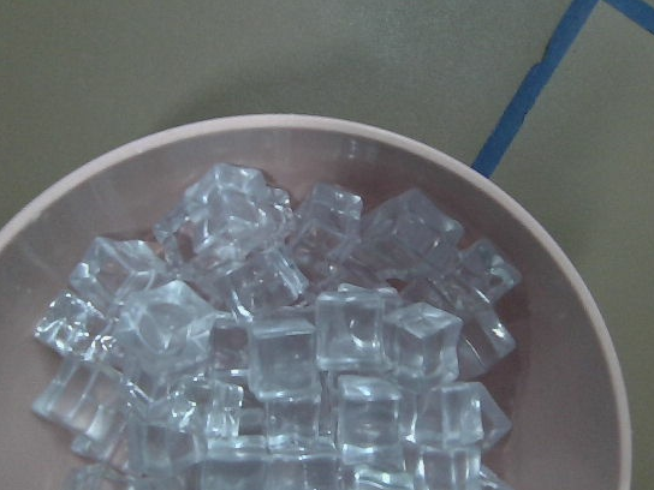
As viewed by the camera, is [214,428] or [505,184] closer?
[214,428]

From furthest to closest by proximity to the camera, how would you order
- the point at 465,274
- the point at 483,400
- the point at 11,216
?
the point at 11,216
the point at 483,400
the point at 465,274

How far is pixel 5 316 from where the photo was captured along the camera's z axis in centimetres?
16.6

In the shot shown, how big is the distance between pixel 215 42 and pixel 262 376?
143 millimetres

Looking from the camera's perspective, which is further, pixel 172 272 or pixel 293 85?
pixel 293 85

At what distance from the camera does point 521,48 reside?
0.25 meters

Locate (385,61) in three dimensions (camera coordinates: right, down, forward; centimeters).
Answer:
(2.6, -8.0, 24.4)

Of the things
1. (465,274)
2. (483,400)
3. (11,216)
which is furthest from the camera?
(11,216)

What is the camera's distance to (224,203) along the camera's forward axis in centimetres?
17.8

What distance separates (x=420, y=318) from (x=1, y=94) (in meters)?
0.20

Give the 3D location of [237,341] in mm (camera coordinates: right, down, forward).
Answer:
(-31, 34, 195)

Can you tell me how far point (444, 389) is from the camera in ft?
0.62

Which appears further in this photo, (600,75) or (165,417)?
(600,75)

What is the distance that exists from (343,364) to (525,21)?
17.3cm

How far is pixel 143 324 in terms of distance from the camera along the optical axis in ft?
0.61

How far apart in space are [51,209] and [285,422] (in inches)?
4.03

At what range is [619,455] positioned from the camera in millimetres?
160

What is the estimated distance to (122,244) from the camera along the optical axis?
0.19 m

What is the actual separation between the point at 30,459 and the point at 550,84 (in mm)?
258

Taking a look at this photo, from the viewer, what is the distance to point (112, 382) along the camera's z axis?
0.642 ft

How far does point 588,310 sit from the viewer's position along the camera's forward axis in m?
0.15

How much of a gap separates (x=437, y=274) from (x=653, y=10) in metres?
0.17

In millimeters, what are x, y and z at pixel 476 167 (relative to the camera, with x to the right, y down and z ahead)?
(67, -35, 250)
